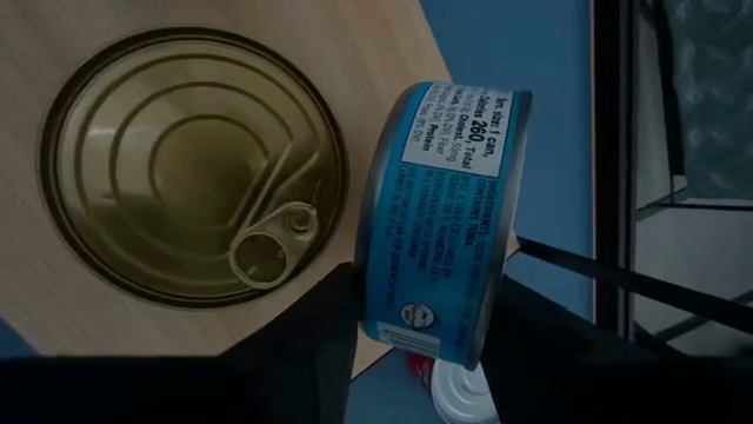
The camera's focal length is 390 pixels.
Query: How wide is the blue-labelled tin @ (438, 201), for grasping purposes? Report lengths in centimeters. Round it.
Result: 3 centimeters
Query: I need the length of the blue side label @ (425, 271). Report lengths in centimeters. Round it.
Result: 7 centimeters
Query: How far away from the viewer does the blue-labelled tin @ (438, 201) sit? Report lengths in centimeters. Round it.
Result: 8 centimeters
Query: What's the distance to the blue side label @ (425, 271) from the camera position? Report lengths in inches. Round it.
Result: 3 inches
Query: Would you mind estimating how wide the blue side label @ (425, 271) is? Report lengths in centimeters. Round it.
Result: 3 centimeters
